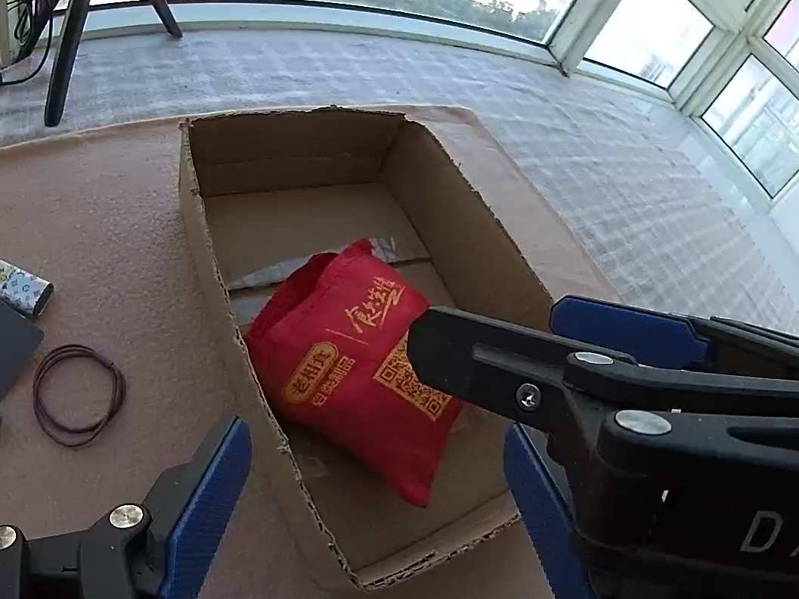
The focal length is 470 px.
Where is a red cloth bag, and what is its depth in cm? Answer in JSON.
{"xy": [326, 341], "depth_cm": 21.5}
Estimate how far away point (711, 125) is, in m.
1.16
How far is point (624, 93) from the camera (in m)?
0.92
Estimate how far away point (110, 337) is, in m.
0.22
